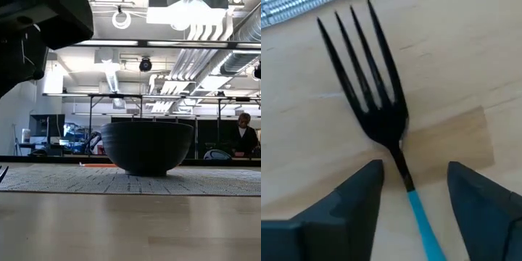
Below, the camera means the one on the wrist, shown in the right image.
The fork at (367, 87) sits 5 cm from the gripper's fingertips.
